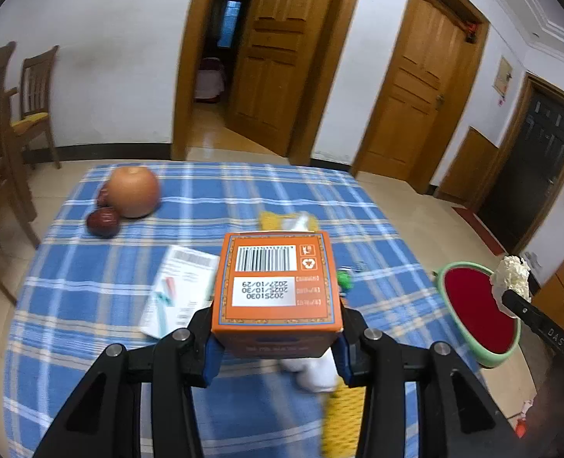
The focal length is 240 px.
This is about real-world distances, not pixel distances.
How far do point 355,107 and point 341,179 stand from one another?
128.8 cm

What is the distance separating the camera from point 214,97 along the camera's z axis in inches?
110.64

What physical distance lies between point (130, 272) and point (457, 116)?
2463mm

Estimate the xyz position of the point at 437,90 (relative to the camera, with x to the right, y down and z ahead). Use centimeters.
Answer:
(143.7, -127.9, 158.0)

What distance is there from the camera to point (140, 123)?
4.117 ft

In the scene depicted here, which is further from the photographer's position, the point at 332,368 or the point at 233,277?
the point at 332,368

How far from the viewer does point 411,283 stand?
0.972ft

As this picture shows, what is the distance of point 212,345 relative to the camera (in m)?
0.077

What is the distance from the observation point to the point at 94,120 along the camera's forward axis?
111.3 cm

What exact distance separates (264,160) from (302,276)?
5.820ft

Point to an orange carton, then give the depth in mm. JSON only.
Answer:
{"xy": [274, 281], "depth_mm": 85}

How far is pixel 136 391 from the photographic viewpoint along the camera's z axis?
0.179ft

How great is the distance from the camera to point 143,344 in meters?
0.164

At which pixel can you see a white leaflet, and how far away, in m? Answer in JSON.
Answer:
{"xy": [179, 289], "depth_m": 0.186}

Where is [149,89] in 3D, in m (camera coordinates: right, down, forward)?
(-0.816, -0.864, 1.121)

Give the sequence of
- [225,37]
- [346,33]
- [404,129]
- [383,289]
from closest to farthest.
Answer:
1. [383,289]
2. [346,33]
3. [404,129]
4. [225,37]

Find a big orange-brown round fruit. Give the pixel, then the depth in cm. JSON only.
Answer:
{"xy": [134, 190], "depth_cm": 24.3}

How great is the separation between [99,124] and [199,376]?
1.797 meters

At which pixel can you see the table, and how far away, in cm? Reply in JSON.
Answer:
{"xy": [90, 274], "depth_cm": 19.4}

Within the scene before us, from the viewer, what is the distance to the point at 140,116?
122.1 centimetres

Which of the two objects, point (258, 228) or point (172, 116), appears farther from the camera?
point (172, 116)
